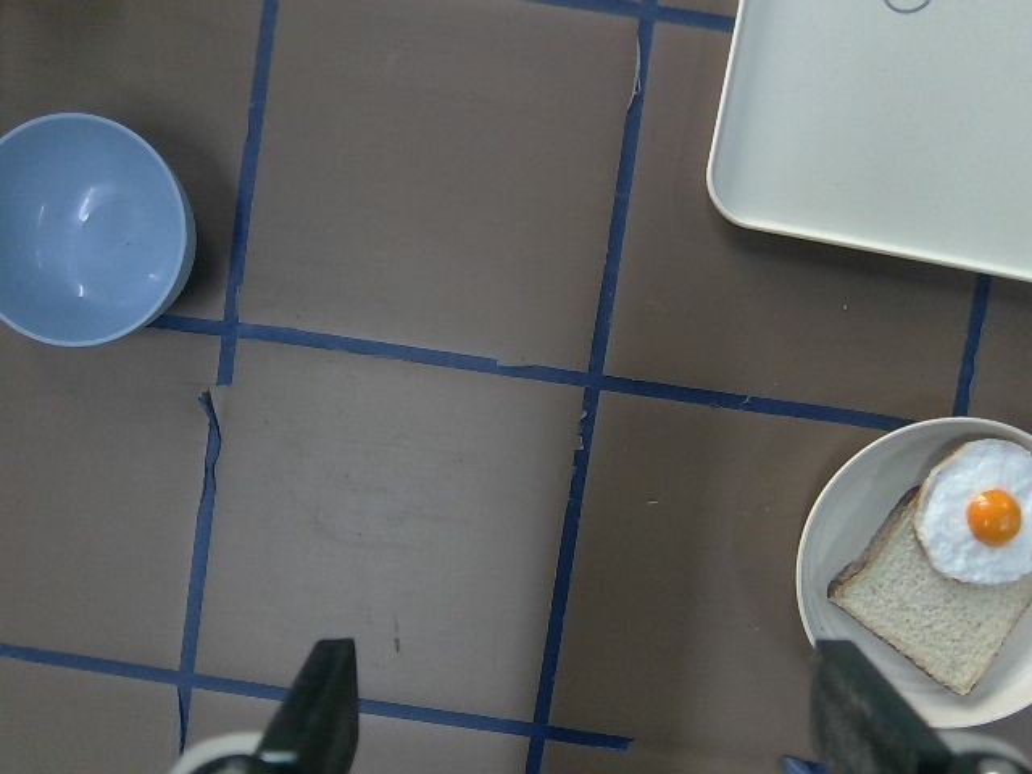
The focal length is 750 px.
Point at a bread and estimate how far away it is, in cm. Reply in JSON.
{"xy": [952, 624], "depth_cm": 47.9}
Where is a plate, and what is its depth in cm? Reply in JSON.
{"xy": [861, 492], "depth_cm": 48.5}
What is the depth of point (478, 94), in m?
0.481
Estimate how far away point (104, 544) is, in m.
0.499
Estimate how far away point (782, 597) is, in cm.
49.9
